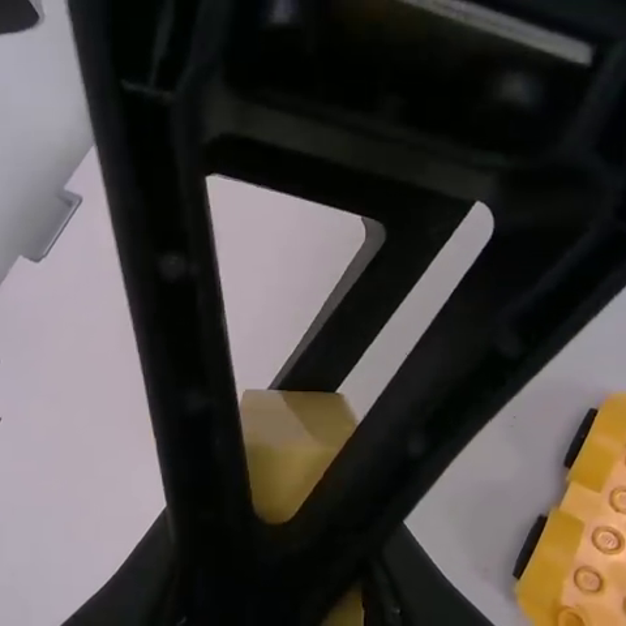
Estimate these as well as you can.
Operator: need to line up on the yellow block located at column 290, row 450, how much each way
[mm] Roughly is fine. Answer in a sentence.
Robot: Getting the TCP in line with the yellow block located at column 290, row 450 takes 2 millimeters to the right and 28 millimeters up.
